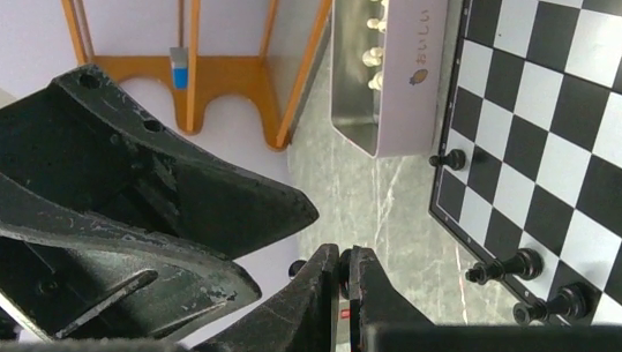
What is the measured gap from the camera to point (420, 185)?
44.2 centimetres

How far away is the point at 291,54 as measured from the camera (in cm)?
77.2

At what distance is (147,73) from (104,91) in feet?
2.192

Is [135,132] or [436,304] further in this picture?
[436,304]

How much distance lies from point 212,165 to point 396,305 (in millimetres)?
119

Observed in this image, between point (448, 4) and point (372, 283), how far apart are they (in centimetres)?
32.2

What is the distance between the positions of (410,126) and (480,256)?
0.405 ft

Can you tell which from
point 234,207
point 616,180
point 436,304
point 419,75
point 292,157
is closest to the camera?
point 234,207

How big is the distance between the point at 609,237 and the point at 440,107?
0.639 feet

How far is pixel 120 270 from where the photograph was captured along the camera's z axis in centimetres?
17.2

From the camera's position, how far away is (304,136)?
769mm

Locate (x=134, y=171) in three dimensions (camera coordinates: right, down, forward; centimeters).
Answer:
(-7.1, -0.2, 21.3)

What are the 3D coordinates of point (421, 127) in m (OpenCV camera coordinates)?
(0.092, -0.040, 0.407)

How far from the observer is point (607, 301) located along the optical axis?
23.4 centimetres

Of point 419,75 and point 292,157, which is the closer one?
point 419,75

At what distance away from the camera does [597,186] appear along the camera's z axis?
0.235 metres

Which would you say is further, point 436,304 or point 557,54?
point 436,304

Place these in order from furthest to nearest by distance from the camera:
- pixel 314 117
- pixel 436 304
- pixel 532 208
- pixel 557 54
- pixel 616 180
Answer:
pixel 314 117 → pixel 436 304 → pixel 532 208 → pixel 557 54 → pixel 616 180

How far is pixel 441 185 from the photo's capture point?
0.377m

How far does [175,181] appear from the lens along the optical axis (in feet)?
0.673

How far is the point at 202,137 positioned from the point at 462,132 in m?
0.595

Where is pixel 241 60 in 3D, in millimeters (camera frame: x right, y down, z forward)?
(-118, -201, 901)

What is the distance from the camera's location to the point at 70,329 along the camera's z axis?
0.180m
